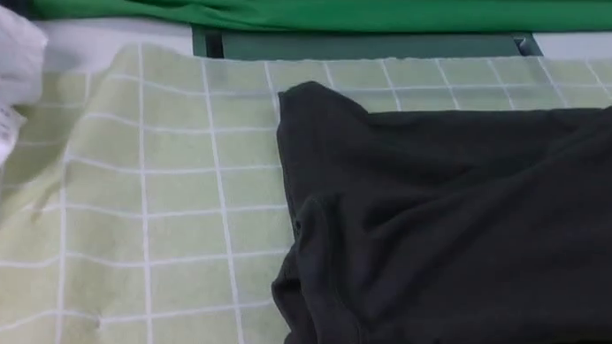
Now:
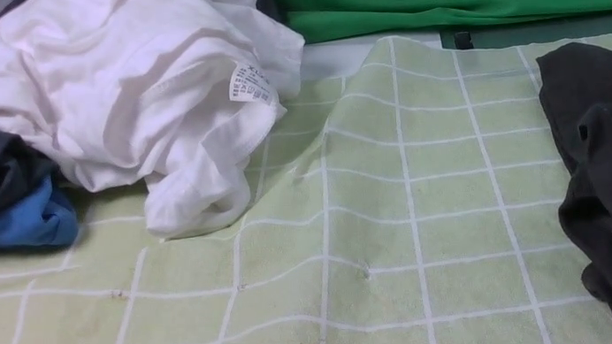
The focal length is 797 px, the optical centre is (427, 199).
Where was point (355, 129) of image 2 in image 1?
[97, 156]
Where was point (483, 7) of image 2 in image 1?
[236, 10]
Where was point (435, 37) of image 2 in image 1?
[187, 33]
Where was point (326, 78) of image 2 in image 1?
[71, 71]
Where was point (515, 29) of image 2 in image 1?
[266, 37]
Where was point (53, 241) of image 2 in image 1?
out of view
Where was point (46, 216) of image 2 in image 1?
out of view
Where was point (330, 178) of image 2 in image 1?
[68, 216]
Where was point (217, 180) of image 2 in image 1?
out of view
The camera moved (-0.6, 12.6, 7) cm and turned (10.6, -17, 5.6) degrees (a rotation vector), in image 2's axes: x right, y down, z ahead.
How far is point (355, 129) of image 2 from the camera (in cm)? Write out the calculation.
Same point in image 1: (97, 156)
Lens distortion: small
Without the rotation = (97, 156) rotated by (-10.6, 17, -5.6) degrees = (353, 322)
Parallax in y = 322 - 129 = 193 px
Pixels from centre = 322 - 199 = 123 px
Depth = (focal length × move down - pixels from centre × move ahead) / parallax = (797 × 12.6 - 123 × 7) / 193 = (10042.2 - 861) / 193 = 9181.2 / 193 = 47.6 cm
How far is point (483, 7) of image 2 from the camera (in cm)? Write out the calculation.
Same point in image 1: (236, 10)
Lens distortion: small
Without the rotation = (236, 10) rotated by (-10.6, 17, -5.6) degrees = (469, 172)
Parallax in y = 172 - 7 = 165 px
Pixels from centre = 172 - 199 = -27 px
Depth = (focal length × move down - pixels from centre × move ahead) / parallax = (797 × 12.6 - (-27) × 7) / 165 = (10042.2 - (-189)) / 165 = 10231.2 / 165 = 62.0 cm
